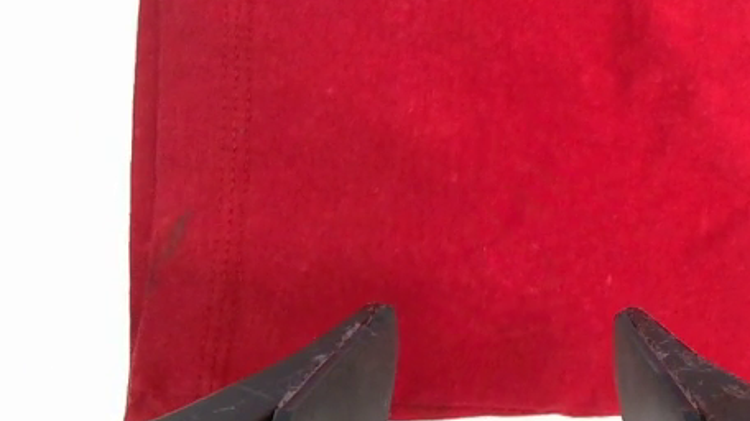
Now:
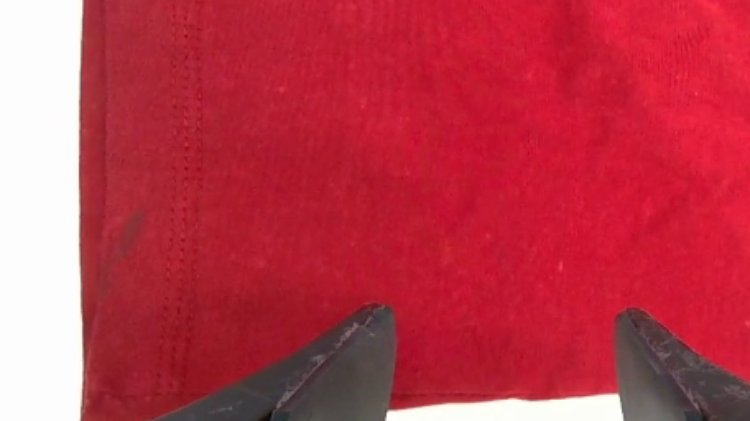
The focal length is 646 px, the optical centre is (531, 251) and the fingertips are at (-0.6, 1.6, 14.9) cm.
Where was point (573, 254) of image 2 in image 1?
[622, 267]
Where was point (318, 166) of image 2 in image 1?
[364, 170]
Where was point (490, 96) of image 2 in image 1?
[544, 100]
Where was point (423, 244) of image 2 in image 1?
[468, 252]
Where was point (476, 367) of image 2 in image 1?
[516, 381]
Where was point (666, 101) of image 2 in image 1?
[730, 108]
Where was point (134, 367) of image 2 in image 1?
[176, 367]
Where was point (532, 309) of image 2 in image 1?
[576, 324]
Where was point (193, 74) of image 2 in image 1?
[243, 75]
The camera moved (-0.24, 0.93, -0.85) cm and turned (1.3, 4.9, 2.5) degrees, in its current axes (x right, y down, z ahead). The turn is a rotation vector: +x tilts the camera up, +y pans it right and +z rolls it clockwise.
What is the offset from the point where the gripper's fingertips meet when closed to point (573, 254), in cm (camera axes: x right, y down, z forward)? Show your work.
Same point in image 1: (622, 267)
Lens distortion: small
Corrected for the turn = (622, 267) rotated by (-1.3, -4.9, -2.5) degrees = (567, 279)
Parallax in y = 279 - 254 = 25 px
Pixels from centre = 279 - 251 = 28 px
Depth = (focal length * move down - pixels from centre * move ahead) / parallax = (646 * 0.93 - 28 * (-0.85)) / 25 = (600.78 - (-23.8)) / 25 = 624.58 / 25 = 25.0 cm
Right of the camera = (x - centre x) * depth / focal length = (573 - 531) * 25.0 / 646 = 1.6 cm
Down from the camera = (y - centre y) * depth / focal length = (254 - 251) * 25.0 / 646 = 0.1 cm
From the fingertips = (right, down, depth) - fingertips = (1.6, 0.1, 25.0) - (-0.6, 1.6, 14.9) = (2.2, -1.5, 10.1) cm
Between the fingers? no
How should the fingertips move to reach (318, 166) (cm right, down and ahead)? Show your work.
Same point in image 1: (364, 170)
Lens distortion: small
Corrected for the turn = (364, 170) rotated by (-1.3, -4.9, -2.5) degrees = (301, 192)
Parallax in y = 192 - 166 = 26 px
Pixels from centre = 192 - 251 = -59 px
Depth = (focal length * move down - pixels from centre * move ahead) / parallax = (646 * 0.93 - (-59) * (-0.85)) / 26 = (600.78 - 50.15) / 26 = 550.63 / 26 = 21.2 cm
Right of the camera = (x - centre x) * depth / focal length = (318 - 531) * 21.2 / 646 = -7.0 cm
Down from the camera = (y - centre y) * depth / focal length = (166 - 251) * 21.2 / 646 = -2.8 cm
From the fingertips = (right, down, depth) - fingertips = (-7.0, -2.8, 21.2) - (-0.6, 1.6, 14.9) = (-6.4, -4.4, 6.3) cm
Between the fingers? no
